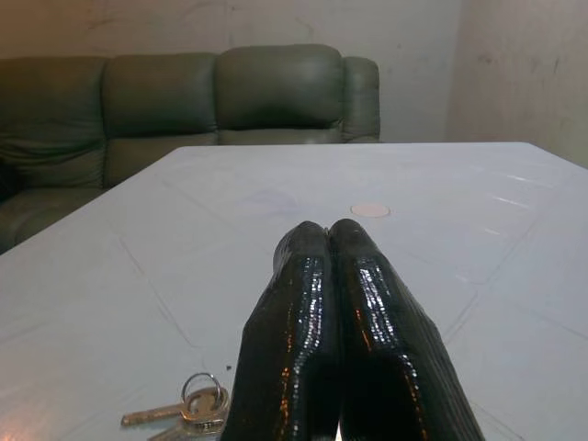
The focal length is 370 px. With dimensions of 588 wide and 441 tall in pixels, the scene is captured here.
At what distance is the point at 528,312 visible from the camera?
0.893 ft

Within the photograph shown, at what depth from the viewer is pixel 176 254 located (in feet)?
1.219

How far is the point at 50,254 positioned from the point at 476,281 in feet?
1.350

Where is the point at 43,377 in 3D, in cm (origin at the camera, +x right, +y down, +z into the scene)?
(-15.4, 9.8, 22.6)

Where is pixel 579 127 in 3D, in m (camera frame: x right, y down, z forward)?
(0.709, -0.225, 0.912)

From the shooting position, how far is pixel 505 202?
0.481 meters

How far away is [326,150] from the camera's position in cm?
83.9

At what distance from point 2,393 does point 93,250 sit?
187mm

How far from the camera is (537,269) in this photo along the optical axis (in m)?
0.329

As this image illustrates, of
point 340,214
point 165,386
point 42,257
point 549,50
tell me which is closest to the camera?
point 165,386

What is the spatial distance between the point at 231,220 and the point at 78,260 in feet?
0.550

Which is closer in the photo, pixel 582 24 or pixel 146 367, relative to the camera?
pixel 146 367

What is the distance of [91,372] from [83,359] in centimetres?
1.6

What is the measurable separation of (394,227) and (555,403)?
0.238 meters

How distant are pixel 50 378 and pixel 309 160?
615mm

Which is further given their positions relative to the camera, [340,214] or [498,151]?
[498,151]

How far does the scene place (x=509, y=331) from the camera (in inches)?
10.00

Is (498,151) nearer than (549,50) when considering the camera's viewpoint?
Yes

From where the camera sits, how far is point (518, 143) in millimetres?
810

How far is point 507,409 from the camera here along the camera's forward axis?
0.646ft

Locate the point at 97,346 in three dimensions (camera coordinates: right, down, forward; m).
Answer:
(-0.133, 0.088, 0.250)

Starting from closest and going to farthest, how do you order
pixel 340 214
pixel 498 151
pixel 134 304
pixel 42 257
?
pixel 134 304 → pixel 42 257 → pixel 340 214 → pixel 498 151

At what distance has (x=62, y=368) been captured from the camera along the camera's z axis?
0.231 m
